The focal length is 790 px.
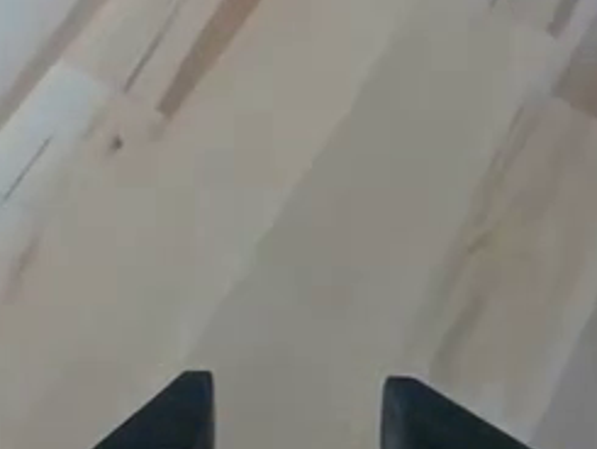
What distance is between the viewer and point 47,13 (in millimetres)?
261

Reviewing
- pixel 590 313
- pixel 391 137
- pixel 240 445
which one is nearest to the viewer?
pixel 240 445

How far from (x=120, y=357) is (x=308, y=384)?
5.2 cm

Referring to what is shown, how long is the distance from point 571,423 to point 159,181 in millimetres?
134

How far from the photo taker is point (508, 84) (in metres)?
0.259

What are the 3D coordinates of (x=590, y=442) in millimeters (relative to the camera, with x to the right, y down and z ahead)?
(77, 58, 211)

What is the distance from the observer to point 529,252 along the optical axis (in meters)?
0.234

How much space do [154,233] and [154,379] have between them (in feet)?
0.143

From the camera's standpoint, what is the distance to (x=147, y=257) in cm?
22.6

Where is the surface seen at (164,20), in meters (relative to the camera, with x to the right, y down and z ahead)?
(-0.045, -0.066, 0.262)

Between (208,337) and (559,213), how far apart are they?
0.361 feet

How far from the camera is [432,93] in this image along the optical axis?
0.841 ft

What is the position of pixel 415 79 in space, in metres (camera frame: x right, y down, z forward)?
(0.036, -0.045, 0.258)

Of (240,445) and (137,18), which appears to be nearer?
(240,445)

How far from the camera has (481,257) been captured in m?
0.233

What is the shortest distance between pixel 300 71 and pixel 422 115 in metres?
0.041

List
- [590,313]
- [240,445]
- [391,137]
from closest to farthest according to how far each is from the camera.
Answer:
[240,445], [590,313], [391,137]

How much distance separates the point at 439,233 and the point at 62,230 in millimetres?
110

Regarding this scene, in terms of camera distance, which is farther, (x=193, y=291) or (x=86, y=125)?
(x=86, y=125)

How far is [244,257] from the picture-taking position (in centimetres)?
22.8

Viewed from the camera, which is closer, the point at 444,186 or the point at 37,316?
the point at 37,316

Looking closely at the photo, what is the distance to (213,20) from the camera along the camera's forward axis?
0.863ft

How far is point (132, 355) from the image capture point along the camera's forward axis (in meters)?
0.213
